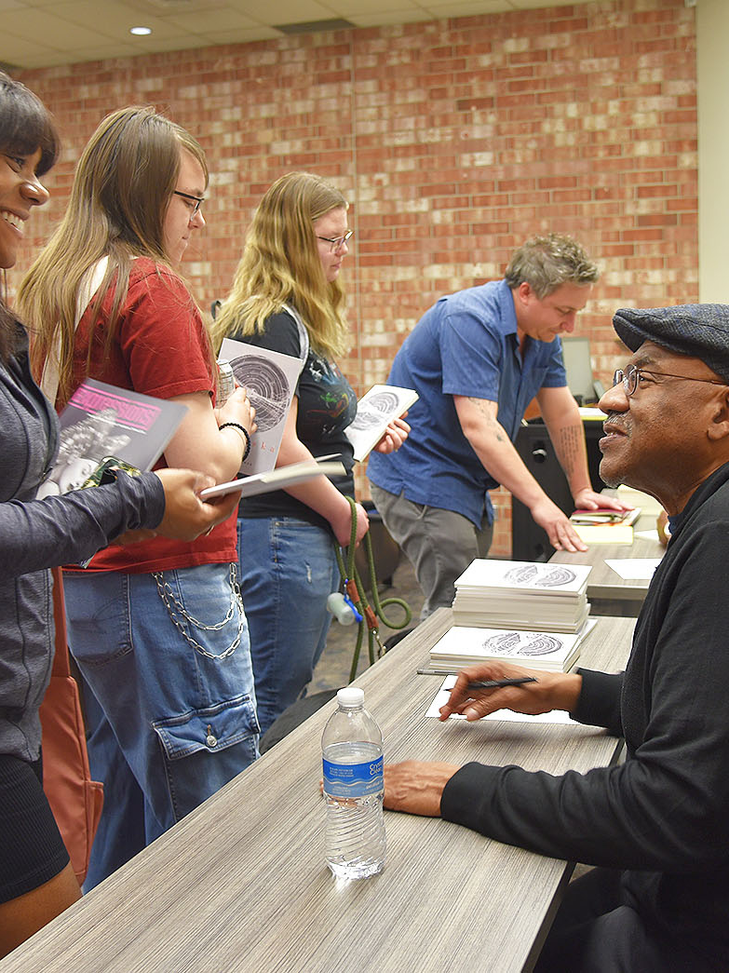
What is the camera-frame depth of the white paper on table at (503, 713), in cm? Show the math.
Edge pixels: (427, 710), (582, 724)
Real span across the line of sight ~ 23.5 cm
Apparent span = sqrt((582 - 427)**2 + (724 - 710)**2) = 156 px
Focal length ~ 1040 px
Depth = focal length * real span / apparent span = 1040 * 23.5 / 156 = 156.7 cm
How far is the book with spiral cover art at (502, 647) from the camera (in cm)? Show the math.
Edge pixels: (429, 652), (581, 645)
Real span across the line of sight ~ 26.3 cm
Apparent span = sqrt((581 - 429)**2 + (652 - 645)**2) = 152 px
Depth = focal length * real span / apparent span = 1040 * 26.3 / 152 = 179.9 cm
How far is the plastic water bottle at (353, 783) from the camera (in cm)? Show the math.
Edge pixels: (350, 687), (356, 880)
Real span across the line of sight ~ 21.6 cm
Apparent span = sqrt((356 - 350)**2 + (880 - 687)**2) = 193 px
Depth = focal length * real span / apparent span = 1040 * 21.6 / 193 = 116.4 cm
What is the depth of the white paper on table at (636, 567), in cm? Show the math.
Edge pixels: (605, 561), (661, 560)
Real span across the line of sight ~ 13.3 cm
Apparent span = sqrt((661 - 605)**2 + (561 - 560)**2) = 56 px
Depth = focal length * real span / apparent span = 1040 * 13.3 / 56 = 247.0 cm
